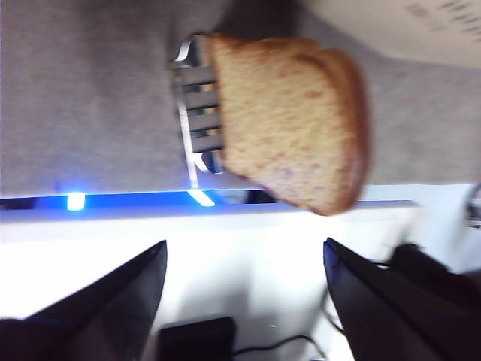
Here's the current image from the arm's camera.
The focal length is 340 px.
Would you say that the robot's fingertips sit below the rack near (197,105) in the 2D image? Yes.
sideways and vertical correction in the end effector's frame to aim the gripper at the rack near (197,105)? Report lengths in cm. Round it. 4 cm left, 3 cm up.
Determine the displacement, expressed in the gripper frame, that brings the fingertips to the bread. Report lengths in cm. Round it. 3 cm right, 3 cm up, 10 cm forward.
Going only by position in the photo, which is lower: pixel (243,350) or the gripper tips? Pixel (243,350).
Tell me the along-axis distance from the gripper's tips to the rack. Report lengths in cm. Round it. ~17 cm.
